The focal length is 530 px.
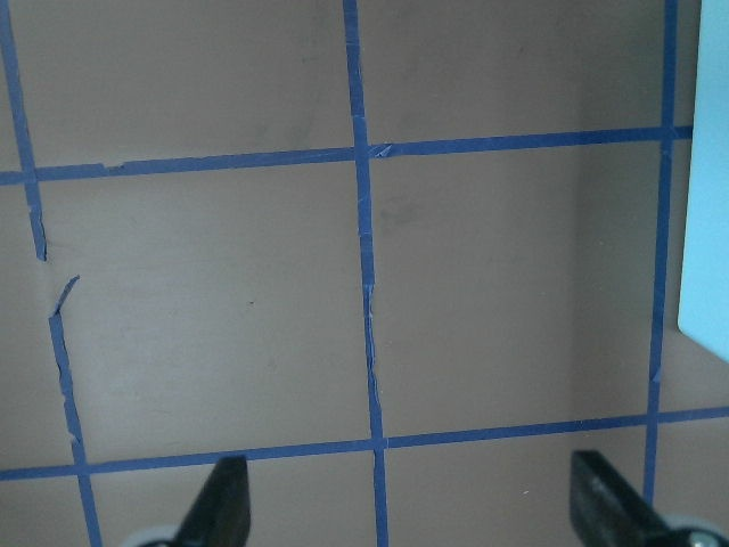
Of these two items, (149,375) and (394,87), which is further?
(149,375)

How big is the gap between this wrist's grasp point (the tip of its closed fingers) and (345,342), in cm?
27.4

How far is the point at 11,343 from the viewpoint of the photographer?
41.7 centimetres

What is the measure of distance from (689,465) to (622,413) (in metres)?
0.09

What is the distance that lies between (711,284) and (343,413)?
0.30m

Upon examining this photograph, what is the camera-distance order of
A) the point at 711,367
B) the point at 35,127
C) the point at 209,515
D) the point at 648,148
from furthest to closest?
the point at 711,367 → the point at 648,148 → the point at 35,127 → the point at 209,515

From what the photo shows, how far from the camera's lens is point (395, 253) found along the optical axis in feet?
1.38

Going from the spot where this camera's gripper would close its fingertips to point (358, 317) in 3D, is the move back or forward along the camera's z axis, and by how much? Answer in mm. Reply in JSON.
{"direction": "forward", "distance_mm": 269}

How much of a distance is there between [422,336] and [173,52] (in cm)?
28.5

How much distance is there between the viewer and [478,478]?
465mm

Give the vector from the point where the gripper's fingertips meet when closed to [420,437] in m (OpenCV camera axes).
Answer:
(0.034, 0.082, 0.294)

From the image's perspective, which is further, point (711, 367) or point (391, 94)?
point (711, 367)

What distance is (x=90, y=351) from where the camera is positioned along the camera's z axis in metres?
0.42

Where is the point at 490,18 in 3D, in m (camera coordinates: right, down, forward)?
(0.090, -0.186, 0.387)

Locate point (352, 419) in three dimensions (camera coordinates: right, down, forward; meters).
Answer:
(-0.012, 0.123, 0.447)

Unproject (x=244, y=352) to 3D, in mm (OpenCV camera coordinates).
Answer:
(-99, 64, 430)

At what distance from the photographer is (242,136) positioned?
0.39m

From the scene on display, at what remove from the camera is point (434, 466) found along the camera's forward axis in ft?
1.51

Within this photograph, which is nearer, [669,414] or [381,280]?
[381,280]

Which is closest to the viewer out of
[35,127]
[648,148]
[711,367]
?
[35,127]

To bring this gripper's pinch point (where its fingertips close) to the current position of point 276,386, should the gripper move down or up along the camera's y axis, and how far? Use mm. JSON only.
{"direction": "down", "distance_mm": 36}

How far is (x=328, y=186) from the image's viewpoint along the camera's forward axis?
1.330 feet

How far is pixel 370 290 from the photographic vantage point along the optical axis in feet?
1.39

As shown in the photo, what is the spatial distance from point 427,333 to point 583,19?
0.27m

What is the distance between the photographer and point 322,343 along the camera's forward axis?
432 mm

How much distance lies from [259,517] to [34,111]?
0.37 m

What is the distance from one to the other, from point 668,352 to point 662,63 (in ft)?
0.77
